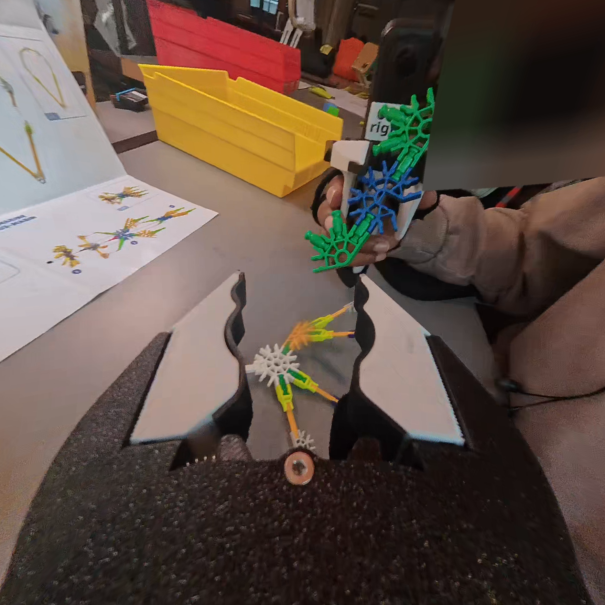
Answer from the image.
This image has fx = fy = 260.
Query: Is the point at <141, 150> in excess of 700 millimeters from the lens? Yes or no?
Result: No
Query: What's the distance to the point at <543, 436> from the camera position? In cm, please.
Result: 21.0 centimeters
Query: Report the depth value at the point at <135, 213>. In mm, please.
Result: 318 millimeters
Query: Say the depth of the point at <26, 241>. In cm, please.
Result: 24.8 centimeters
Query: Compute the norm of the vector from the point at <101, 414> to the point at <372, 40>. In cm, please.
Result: 605.0 centimeters
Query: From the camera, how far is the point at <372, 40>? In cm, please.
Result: 420.2 centimeters
